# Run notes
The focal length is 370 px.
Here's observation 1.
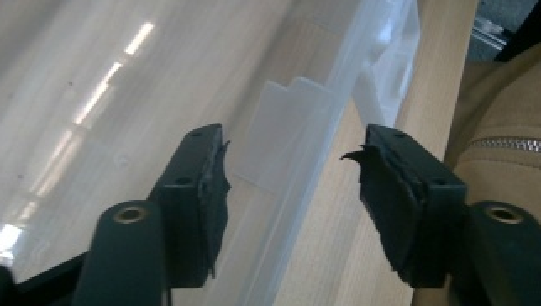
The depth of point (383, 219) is 9.5 centimetres.
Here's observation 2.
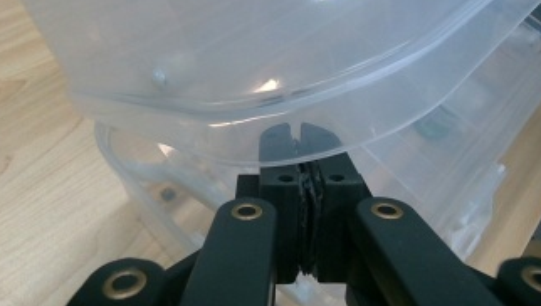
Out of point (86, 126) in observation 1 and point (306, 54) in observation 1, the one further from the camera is point (306, 54) in observation 1.
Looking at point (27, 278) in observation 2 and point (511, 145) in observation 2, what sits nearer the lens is point (27, 278) in observation 2.
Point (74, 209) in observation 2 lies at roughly 27.3 centimetres from the camera.
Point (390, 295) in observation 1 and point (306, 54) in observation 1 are 15.0 centimetres apart.
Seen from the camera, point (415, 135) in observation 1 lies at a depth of 23.3 centimetres.
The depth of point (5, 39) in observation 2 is 33.7 centimetres.
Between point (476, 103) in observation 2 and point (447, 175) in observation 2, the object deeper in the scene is point (476, 103) in observation 2.
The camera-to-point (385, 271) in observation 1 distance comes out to 19.8 centimetres.
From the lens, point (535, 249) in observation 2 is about 38.5 centimetres away.
